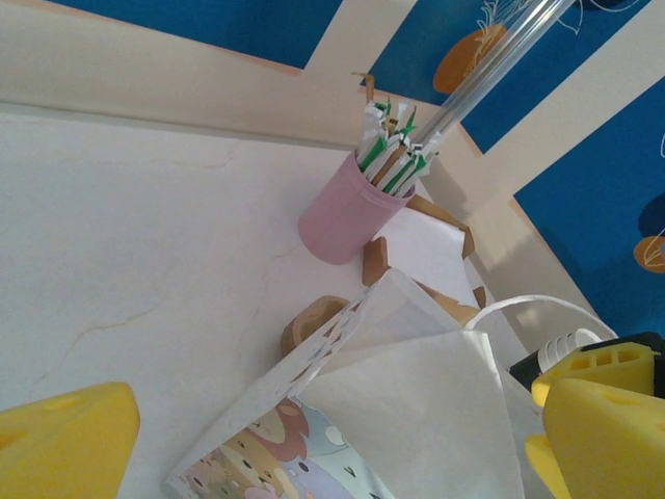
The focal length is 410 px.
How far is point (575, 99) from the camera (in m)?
0.735
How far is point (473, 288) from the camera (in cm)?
79.5
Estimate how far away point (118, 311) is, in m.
0.418
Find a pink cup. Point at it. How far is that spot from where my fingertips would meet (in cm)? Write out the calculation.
Where the fingertips would meet: at (339, 401), depth ≈ 9.4 cm
Pink cup: at (349, 210), depth ≈ 54.7 cm
Forward = object depth − fingertip depth = 54.7 − 9.4 = 45.3 cm
Right of the fingertips ≈ 2.1 cm
Down from the fingertips ≈ -8.6 cm
Straight-line distance = √(forward² + right² + down²) = √(45.3² + 2.1² + (-8.6)²) = 46.2 cm
